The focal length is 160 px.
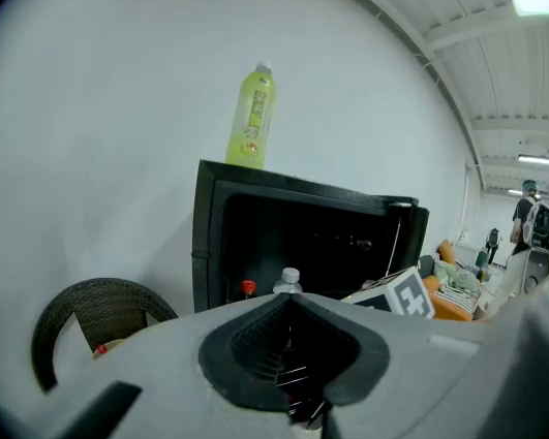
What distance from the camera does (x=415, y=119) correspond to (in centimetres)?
81.7

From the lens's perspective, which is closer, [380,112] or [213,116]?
[213,116]

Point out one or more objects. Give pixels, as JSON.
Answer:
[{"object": "person", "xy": [530, 224]}]

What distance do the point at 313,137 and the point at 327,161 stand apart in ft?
0.395

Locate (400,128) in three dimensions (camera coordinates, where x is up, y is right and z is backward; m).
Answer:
(0.627, 0.841, -0.772)

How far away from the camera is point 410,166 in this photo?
858mm

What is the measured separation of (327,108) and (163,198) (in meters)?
0.770

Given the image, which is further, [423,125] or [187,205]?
[423,125]

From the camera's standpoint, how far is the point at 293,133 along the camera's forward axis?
0.580 m

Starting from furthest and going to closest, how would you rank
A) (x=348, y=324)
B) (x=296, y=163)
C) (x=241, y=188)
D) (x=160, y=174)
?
(x=296, y=163) > (x=160, y=174) > (x=241, y=188) > (x=348, y=324)

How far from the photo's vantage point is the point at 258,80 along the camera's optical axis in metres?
0.203

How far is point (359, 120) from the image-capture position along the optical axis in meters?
0.662

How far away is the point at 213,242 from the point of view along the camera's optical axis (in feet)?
0.609

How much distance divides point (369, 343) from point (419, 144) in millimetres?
1522

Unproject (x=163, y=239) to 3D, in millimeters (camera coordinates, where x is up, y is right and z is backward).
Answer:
(-71, -407, -517)

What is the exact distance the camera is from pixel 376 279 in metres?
0.295

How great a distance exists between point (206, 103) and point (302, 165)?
43.8cm

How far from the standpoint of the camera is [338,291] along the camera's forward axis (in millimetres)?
376
